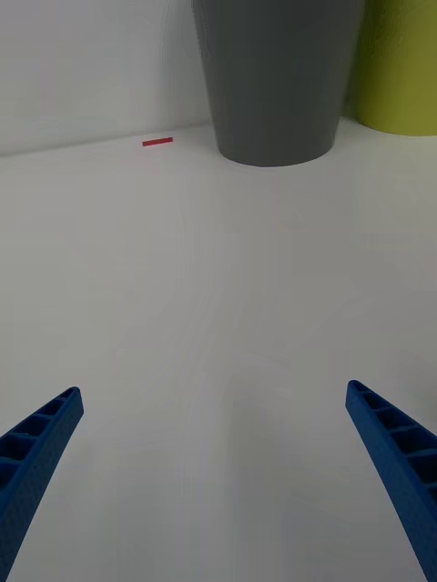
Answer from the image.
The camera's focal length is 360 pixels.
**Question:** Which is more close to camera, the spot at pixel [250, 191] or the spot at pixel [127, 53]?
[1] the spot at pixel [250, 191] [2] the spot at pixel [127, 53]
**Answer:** [1] the spot at pixel [250, 191]

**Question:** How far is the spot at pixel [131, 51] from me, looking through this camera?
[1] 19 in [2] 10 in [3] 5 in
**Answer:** [1] 19 in

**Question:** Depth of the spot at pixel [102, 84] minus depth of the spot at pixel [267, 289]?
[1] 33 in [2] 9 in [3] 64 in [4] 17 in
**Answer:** [2] 9 in

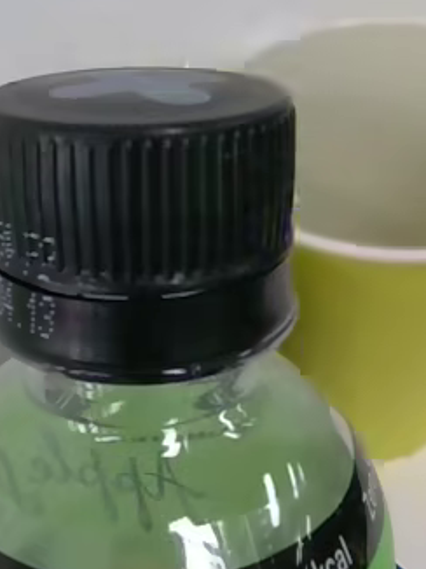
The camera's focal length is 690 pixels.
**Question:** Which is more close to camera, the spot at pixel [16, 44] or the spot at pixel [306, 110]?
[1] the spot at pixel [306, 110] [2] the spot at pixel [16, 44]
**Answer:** [2] the spot at pixel [16, 44]

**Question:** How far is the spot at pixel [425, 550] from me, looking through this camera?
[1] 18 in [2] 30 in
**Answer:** [1] 18 in

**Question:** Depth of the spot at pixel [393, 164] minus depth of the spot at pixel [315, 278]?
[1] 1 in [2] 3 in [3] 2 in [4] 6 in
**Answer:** [4] 6 in

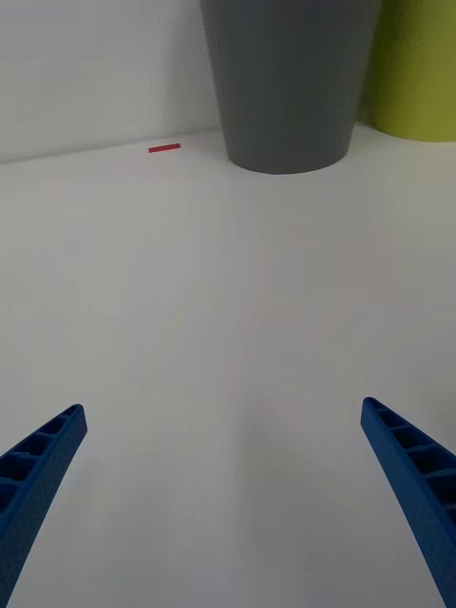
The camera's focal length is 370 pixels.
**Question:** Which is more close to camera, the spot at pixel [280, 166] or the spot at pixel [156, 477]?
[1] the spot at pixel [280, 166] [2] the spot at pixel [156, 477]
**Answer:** [2] the spot at pixel [156, 477]

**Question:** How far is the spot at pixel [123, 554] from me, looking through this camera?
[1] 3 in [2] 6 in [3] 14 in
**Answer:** [2] 6 in

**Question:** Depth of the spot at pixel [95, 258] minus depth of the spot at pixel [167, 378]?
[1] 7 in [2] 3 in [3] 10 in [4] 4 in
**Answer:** [4] 4 in

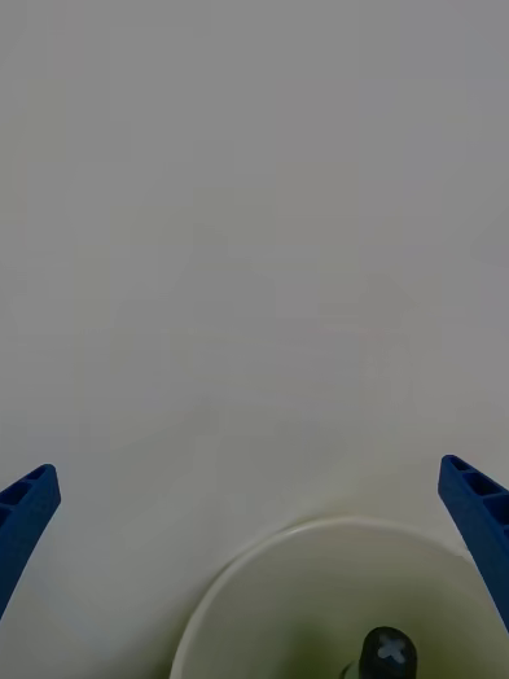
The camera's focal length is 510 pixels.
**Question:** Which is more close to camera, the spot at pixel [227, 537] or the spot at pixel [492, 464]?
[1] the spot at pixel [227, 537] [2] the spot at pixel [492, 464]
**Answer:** [1] the spot at pixel [227, 537]

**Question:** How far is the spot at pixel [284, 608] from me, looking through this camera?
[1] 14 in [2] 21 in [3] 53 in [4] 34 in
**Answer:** [1] 14 in

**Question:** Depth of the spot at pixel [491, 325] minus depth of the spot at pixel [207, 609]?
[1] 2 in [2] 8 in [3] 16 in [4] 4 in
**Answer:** [4] 4 in

